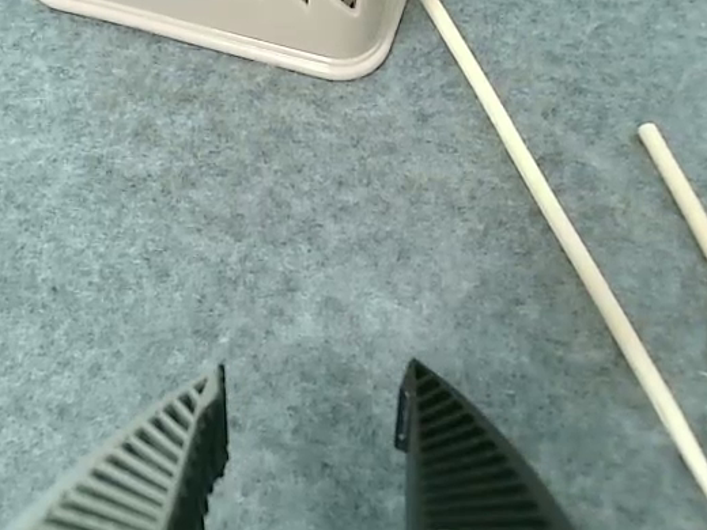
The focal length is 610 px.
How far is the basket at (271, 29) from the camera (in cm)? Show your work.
Actual size ≈ 12.1 cm
Opposite edges: (87, 16), (400, 16)
Size in pixels = 400 − 87 = 313 px
Distance from the camera = focal length × actual size ÷ size in pixels = 610 × 12.1 ÷ 313 = 23.6 cm
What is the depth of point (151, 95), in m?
0.229
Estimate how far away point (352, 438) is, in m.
0.180
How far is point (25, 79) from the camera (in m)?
0.233
